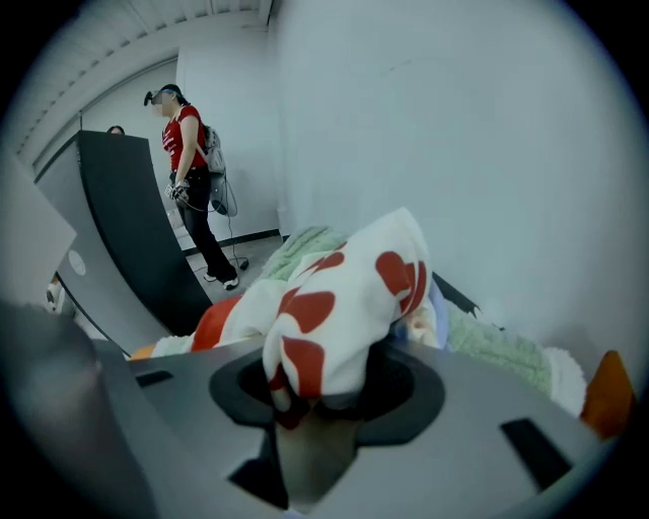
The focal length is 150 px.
1. Can you tell how far the point at (194,291) is from the camera? Report lengths in cm.
53.4 centimetres.
2. depth check: the point at (387,206) vs the point at (365,291), which is farther
The point at (387,206).
3. Which has the larger distance to the camera, the point at (378,193) or the point at (465,238)?
The point at (378,193).
